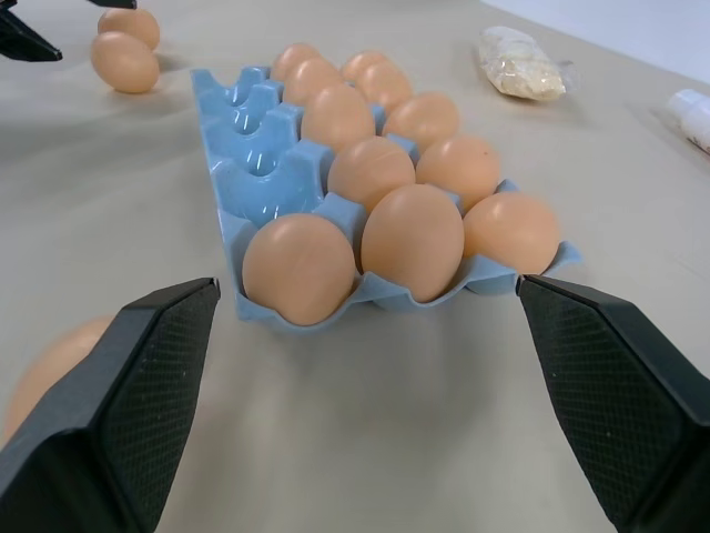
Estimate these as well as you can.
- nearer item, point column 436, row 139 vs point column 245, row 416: point column 245, row 416
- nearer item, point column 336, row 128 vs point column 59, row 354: point column 59, row 354
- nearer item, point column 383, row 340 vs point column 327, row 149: point column 383, row 340
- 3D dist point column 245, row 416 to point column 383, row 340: 5.8 cm
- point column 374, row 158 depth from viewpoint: 19.4 cm
